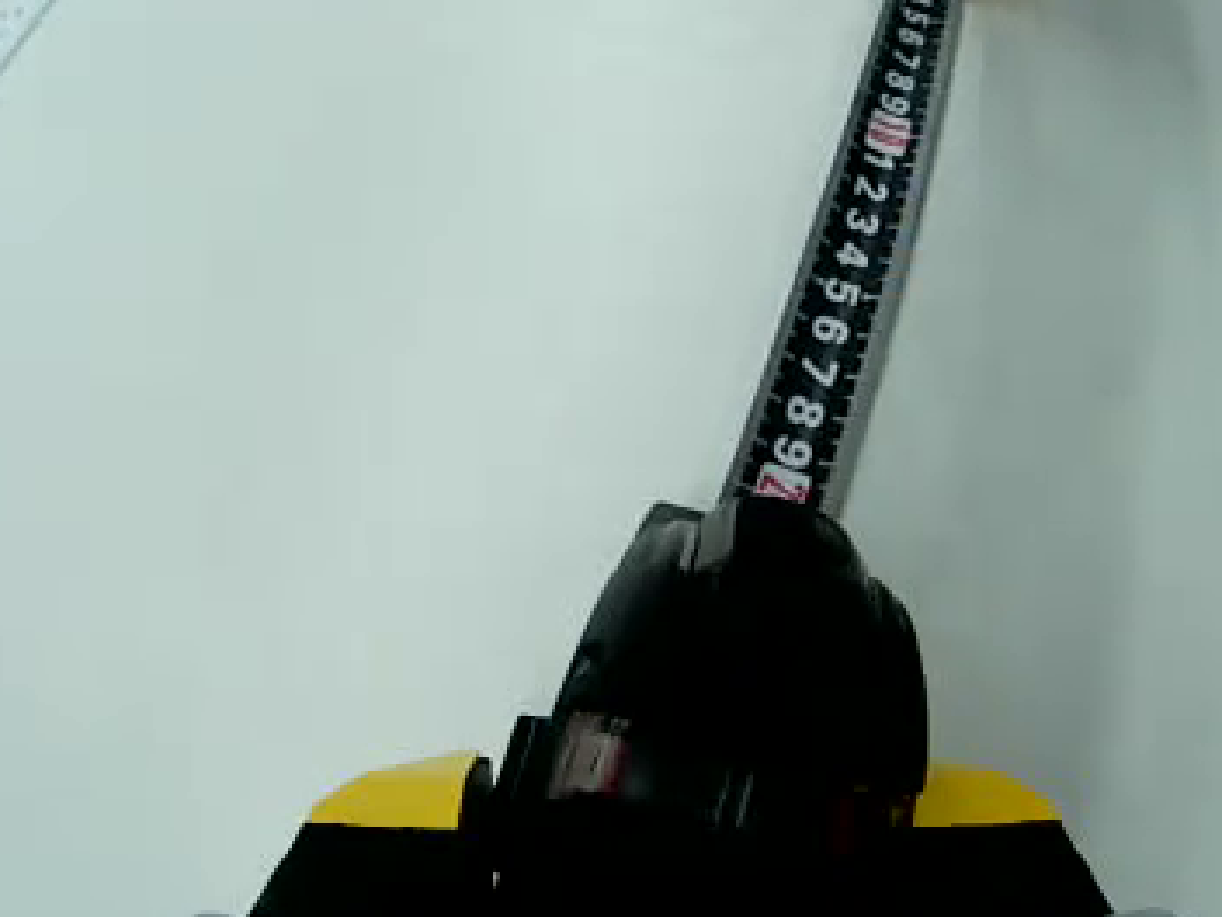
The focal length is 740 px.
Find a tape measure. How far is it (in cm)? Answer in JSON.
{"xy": [800, 442], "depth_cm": 16.2}
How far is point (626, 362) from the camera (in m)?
0.171
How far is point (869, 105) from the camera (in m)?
0.191
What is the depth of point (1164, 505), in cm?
16.7
